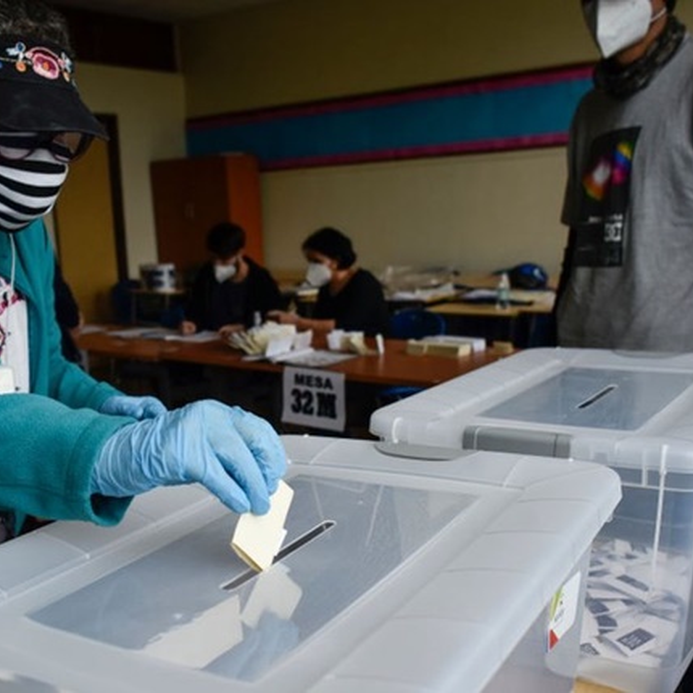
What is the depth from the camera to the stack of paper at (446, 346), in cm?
319.1
